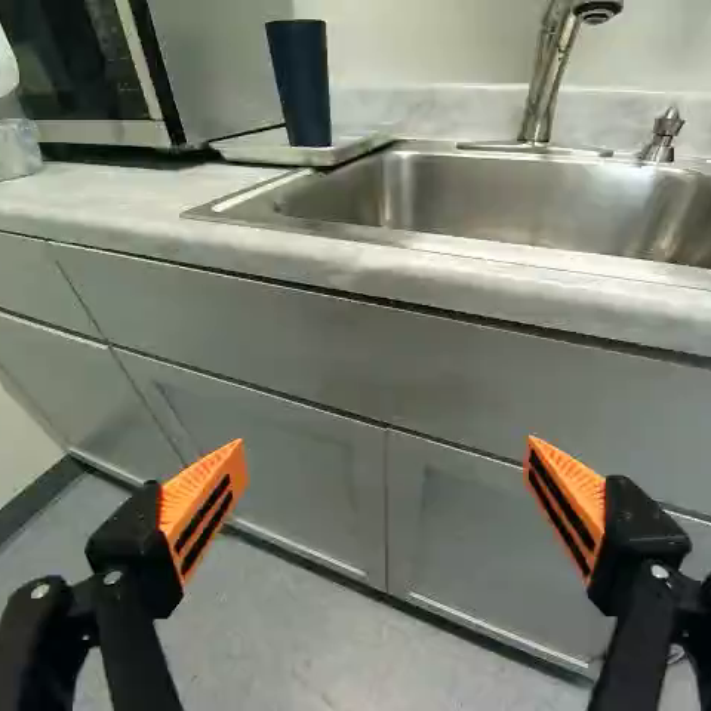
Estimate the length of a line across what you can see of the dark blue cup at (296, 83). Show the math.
Actual span ≈ 7.5 cm
Edges: (277, 85), (327, 81)
Apparent span = √((327 − 277)² + (85 − 81)²) = 50 px
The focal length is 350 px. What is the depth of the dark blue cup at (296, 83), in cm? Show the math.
Distance = focal length × actual span ÷ apparent span = 350 × 7.5 ÷ 50 = 52.5 cm
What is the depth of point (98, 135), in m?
0.553
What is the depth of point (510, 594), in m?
0.630
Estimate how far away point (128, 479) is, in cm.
98.8
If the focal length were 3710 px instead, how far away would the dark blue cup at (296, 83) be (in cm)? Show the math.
Distance = focal length × actual span ÷ apparent span = 3710 × 7.5 ÷ 50 = 556.5 cm
